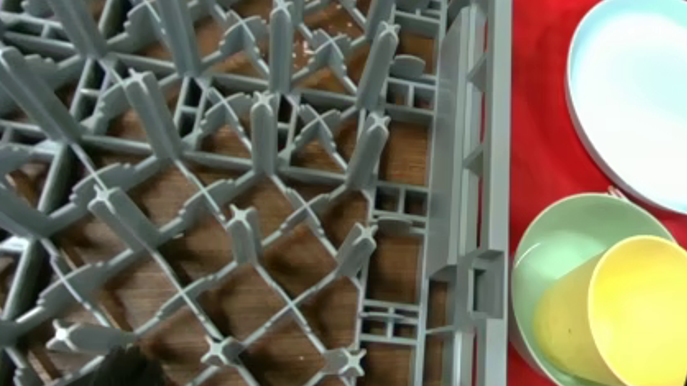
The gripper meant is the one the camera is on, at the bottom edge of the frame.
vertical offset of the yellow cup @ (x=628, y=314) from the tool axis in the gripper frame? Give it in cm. The TCP, moving up or down in the gripper's frame to center on the yellow cup @ (x=628, y=314), needs to go 12.8 cm down.
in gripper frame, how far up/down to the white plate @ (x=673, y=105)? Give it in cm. The TCP, moving up or down in gripper coordinates to center on the white plate @ (x=673, y=105), needs to go 4.9 cm down.
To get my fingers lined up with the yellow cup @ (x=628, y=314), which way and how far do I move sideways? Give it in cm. In the left-right direction, the yellow cup @ (x=628, y=314) is displaced from the claw by 12.0 cm right.
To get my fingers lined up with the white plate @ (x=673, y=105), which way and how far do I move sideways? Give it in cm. In the left-right direction, the white plate @ (x=673, y=105) is displaced from the claw by 19.3 cm right.
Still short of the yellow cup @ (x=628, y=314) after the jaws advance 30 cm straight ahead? no
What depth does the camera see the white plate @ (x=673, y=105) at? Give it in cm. The white plate @ (x=673, y=105) appears at a camera distance of 41.1 cm.
